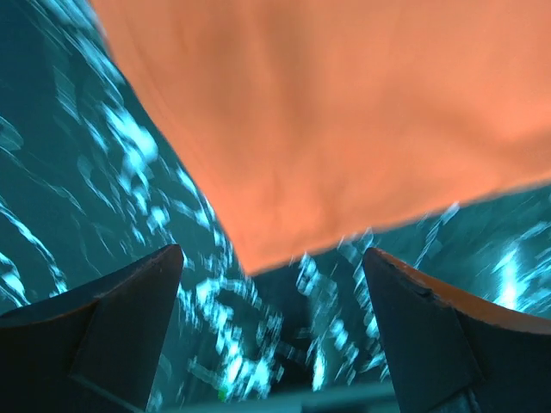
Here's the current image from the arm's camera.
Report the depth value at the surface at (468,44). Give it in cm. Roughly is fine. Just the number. 20
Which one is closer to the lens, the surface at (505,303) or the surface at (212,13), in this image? surface at (212,13)
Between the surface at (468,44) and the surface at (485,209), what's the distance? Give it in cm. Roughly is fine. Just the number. 12
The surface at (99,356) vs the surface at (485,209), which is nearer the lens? surface at (99,356)
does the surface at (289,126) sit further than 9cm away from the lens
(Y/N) Y.
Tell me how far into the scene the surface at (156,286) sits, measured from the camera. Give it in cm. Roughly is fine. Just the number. 12
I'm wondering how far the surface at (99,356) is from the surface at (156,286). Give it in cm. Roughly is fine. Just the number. 4
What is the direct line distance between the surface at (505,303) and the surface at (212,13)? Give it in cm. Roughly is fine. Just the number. 32
